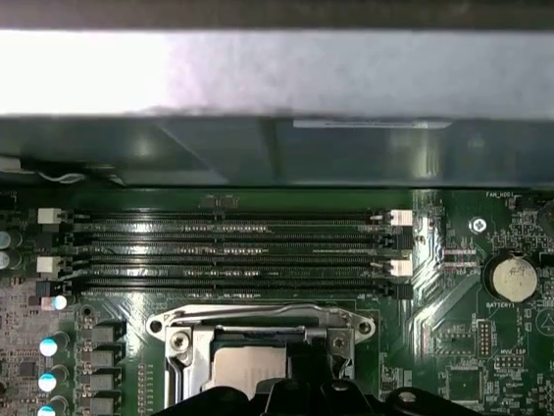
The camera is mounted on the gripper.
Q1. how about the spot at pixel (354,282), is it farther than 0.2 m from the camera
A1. no

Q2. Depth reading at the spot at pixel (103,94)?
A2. 0.029 m

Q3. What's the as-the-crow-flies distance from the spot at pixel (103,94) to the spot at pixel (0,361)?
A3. 0.201 m

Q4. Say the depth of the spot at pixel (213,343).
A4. 0.171 m

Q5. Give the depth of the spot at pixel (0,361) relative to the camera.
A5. 0.177 m

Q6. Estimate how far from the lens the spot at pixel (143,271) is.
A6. 0.177 m

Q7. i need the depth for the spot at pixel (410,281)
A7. 0.173 m

